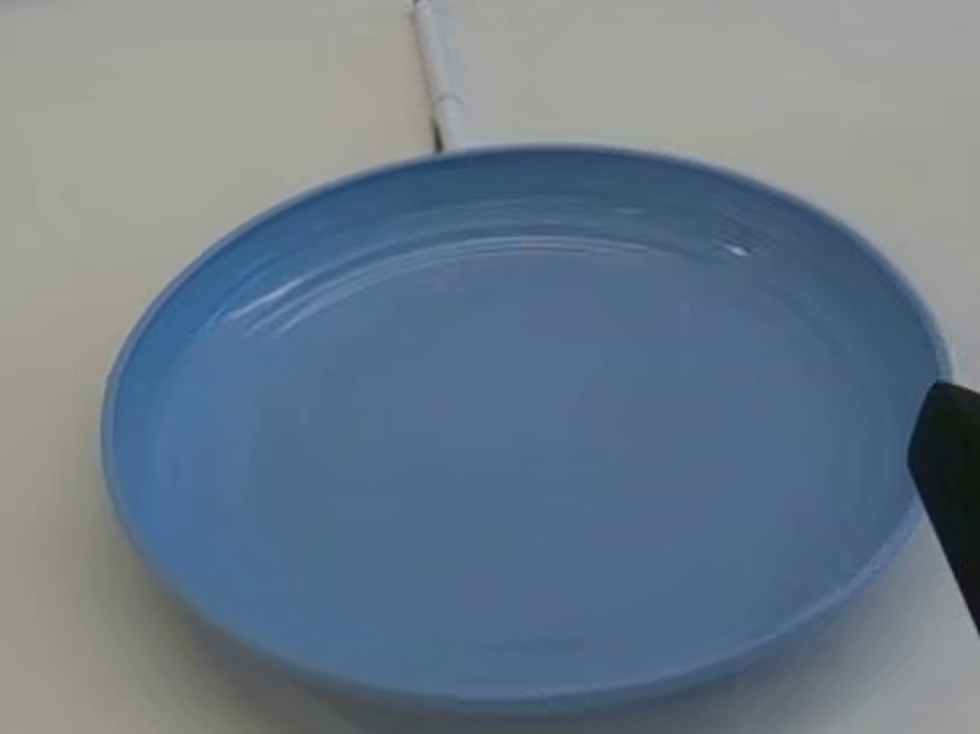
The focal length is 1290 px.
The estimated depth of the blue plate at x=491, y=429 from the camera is 0.33 m.
